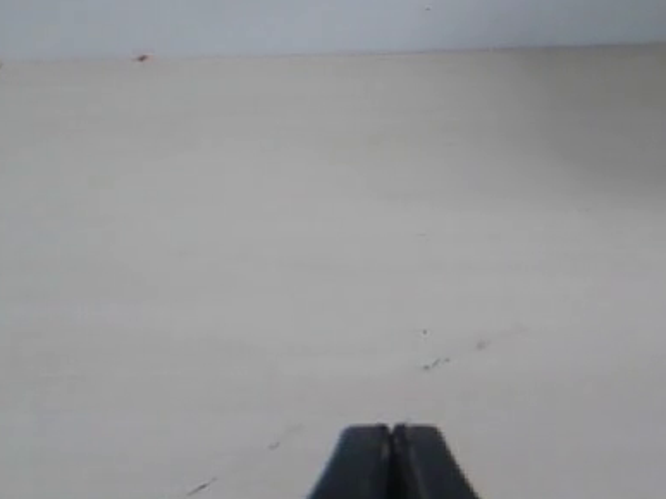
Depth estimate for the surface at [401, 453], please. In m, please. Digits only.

0.104

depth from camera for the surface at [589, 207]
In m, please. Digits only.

0.470

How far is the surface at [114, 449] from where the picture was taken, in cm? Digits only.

35.7

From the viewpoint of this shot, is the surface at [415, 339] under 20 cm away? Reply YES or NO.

NO

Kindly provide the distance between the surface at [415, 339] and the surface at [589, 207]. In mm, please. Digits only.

147

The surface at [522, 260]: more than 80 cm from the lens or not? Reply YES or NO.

NO

